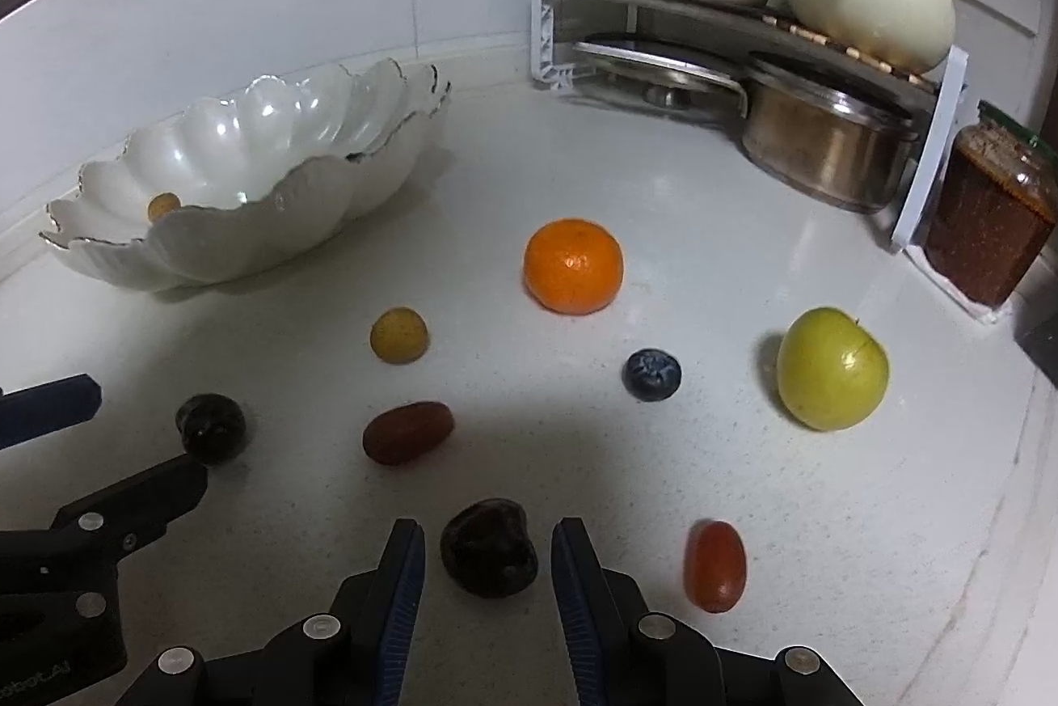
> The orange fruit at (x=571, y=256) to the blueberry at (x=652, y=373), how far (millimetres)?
59 millimetres.
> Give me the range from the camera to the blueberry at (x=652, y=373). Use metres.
0.18 metres.
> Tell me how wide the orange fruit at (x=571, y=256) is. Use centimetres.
4 centimetres.
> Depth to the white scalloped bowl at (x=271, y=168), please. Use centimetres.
34 centimetres.
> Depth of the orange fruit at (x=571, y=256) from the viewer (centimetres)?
20 centimetres.
